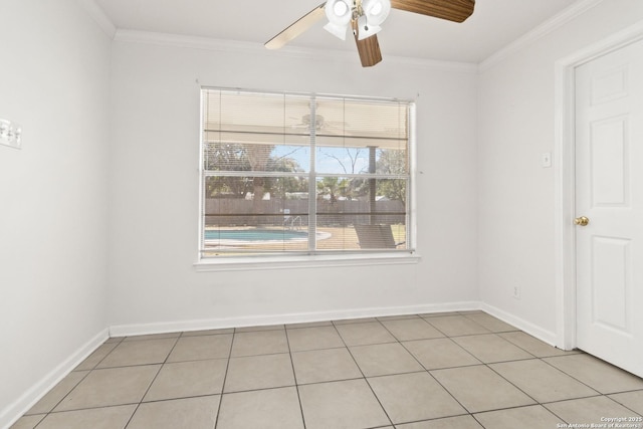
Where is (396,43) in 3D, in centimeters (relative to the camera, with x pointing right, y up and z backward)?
(69, 158, -295)

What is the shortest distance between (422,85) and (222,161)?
217cm

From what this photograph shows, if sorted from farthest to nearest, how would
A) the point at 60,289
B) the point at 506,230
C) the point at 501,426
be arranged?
the point at 506,230 > the point at 60,289 > the point at 501,426

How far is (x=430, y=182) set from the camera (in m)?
3.31

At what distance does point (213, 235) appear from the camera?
3.01m

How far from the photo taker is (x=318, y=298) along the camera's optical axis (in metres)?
3.11

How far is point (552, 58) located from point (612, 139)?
85 centimetres

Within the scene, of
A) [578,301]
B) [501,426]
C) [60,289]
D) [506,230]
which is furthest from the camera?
[506,230]

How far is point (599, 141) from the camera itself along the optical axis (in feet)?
7.51

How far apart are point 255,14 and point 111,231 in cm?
216

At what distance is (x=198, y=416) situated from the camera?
1703 mm

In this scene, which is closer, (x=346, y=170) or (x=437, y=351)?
(x=437, y=351)

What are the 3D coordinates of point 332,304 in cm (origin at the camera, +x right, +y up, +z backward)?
(10, -89, -314)

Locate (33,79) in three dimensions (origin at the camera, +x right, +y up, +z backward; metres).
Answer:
(-1.65, 0.77, -1.83)

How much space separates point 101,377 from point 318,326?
5.49ft

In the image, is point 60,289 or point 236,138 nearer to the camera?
point 60,289

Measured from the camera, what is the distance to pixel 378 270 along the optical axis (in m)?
3.23

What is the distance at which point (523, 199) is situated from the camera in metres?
2.87

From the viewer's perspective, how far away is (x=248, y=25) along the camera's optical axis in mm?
2656

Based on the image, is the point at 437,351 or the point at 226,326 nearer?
the point at 437,351

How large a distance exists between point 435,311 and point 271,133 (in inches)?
97.4

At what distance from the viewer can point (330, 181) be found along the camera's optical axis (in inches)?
127

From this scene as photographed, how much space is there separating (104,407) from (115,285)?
4.01ft
